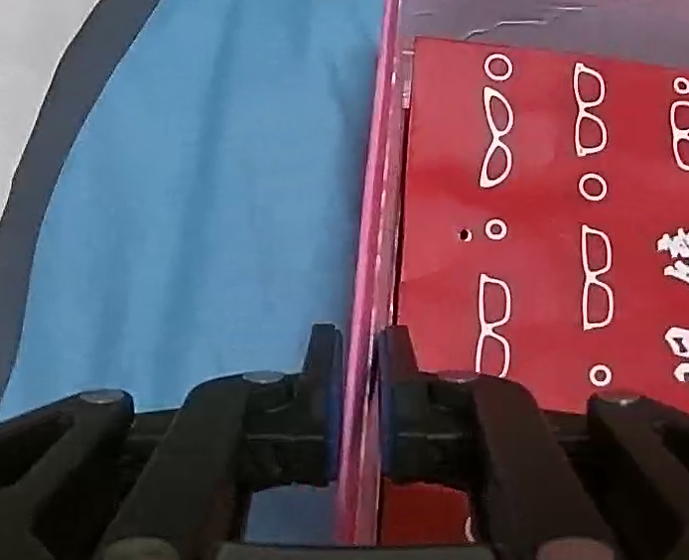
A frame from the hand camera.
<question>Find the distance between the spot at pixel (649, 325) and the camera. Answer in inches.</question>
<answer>8.3 inches</answer>
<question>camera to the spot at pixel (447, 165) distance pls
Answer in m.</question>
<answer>0.244 meters</answer>
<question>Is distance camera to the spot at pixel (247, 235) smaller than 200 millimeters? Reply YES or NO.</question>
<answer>NO</answer>
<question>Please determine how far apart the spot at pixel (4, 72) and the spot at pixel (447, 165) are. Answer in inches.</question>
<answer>8.4 inches</answer>
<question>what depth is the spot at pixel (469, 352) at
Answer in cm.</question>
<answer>20.9 centimeters</answer>
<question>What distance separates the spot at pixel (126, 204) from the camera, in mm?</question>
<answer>275 millimeters</answer>
